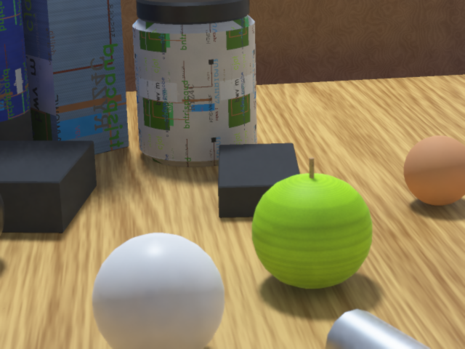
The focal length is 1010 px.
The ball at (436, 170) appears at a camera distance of 59.9cm.
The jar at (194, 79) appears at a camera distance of 68.8cm.
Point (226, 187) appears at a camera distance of 60.5cm.
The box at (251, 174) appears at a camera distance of 62.5cm.
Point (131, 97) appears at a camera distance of 92.7cm.
